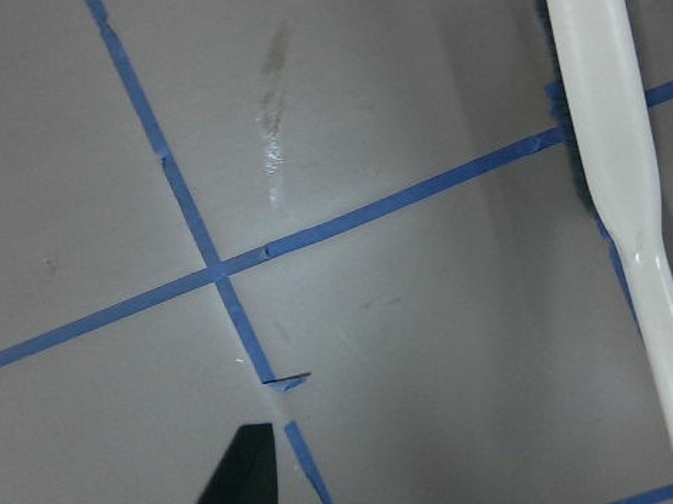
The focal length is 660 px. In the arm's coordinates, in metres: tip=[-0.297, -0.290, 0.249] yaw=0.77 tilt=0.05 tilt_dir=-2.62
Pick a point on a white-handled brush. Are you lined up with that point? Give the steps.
White-handled brush: pixel (593, 40)
Going straight down, the gripper lands at: (464, 250)
Error right in the image ~ 0.068 m
Error up in the image ~ 0.119 m
Image right, in the arm's axes = (cos(yaw), sin(yaw)) = (cos(0.77), sin(0.77)) = (0.718, 0.696)
Image up, in the arm's axes = (-sin(yaw), cos(yaw)) = (-0.696, 0.718)
Move = error right * image right + error up * image up = 0.068 * (0.718, 0.696) + 0.119 * (-0.696, 0.718) = (-0.034, 0.133) m
New position = tip + move = (-0.297, -0.290) + (-0.034, 0.133) = (-0.331, -0.157) m
Length of the move = sqrt((-0.034)**2 + 0.133**2) = 0.137 m
Lined up (within 0.02 m)? 0.137 >= 0.02, so no
